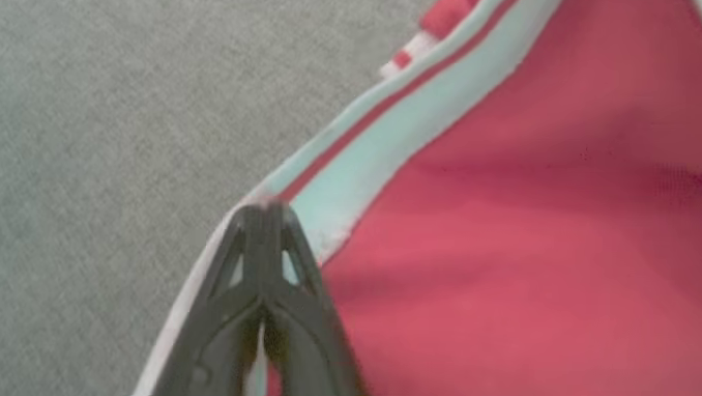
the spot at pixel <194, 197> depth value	0.15 m.
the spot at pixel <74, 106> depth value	0.18 m.
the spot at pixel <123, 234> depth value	0.15 m.
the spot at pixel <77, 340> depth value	0.14 m.
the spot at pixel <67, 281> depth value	0.15 m.
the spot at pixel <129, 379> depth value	0.13 m.
